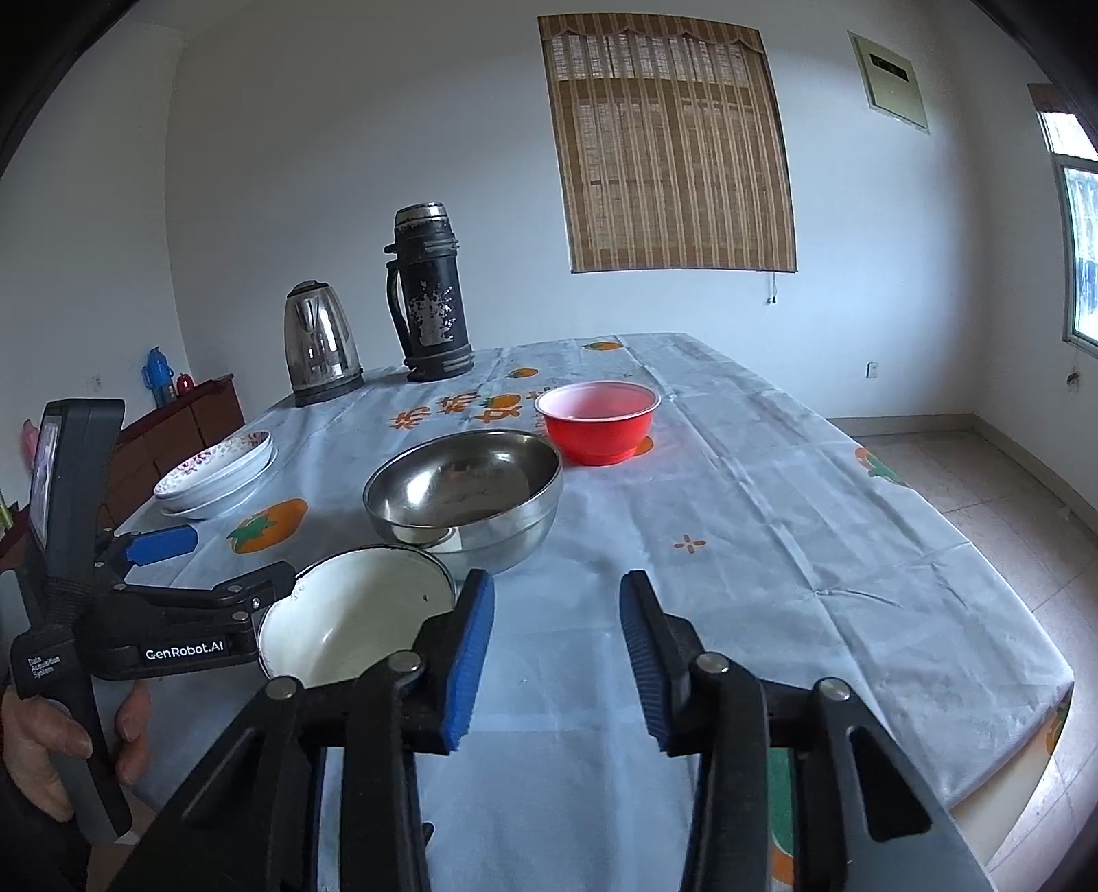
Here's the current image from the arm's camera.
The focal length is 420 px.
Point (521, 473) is 46 millimetres above the table.
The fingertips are 84 millimetres off the table.
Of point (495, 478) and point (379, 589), point (495, 478) is higher.
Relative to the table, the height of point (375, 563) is 39 millimetres.
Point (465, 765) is 0 millimetres above the table.
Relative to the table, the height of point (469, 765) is 0 millimetres.
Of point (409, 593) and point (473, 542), point (409, 593) is lower.
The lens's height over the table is 177 millimetres.
